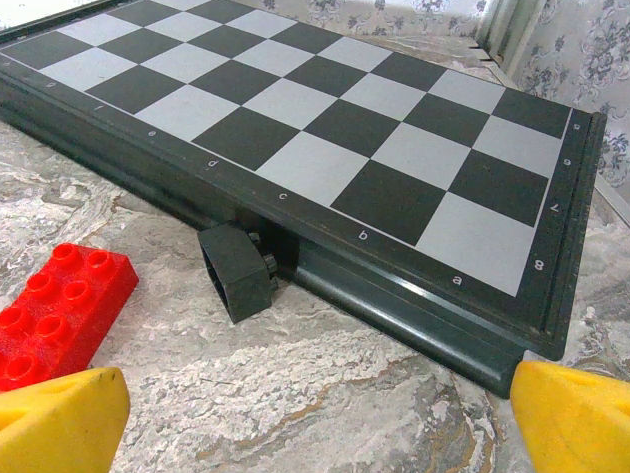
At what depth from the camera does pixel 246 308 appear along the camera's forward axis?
0.170 meters

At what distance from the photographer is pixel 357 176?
7.14 inches

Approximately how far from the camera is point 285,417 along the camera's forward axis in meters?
0.149

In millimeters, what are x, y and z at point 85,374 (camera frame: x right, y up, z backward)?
(-51, -31, -86)

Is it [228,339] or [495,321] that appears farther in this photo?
[228,339]

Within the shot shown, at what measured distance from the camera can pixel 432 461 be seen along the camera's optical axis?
0.465 feet

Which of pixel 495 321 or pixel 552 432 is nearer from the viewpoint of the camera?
pixel 552 432

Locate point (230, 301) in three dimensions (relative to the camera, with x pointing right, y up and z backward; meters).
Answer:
(-0.035, -0.027, -0.160)

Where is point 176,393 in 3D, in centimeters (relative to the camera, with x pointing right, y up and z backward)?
(-5.4, -6.2, -15.2)

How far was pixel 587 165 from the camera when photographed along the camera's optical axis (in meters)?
0.196

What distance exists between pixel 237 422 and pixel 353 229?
87 millimetres

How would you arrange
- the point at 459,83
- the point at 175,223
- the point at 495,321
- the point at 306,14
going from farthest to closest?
1. the point at 306,14
2. the point at 459,83
3. the point at 175,223
4. the point at 495,321

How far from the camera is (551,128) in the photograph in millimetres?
219

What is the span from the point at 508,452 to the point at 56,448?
0.148 meters

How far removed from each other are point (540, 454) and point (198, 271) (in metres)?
0.153

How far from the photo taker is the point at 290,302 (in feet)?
0.597

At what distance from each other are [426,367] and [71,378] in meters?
0.131

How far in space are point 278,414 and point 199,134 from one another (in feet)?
0.445

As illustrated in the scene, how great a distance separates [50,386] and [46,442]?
0.017 metres

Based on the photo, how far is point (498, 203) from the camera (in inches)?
6.90

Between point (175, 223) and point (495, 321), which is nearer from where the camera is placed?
point (495, 321)

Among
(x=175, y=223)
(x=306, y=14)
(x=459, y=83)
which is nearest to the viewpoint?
(x=175, y=223)

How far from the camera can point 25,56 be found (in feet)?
0.777
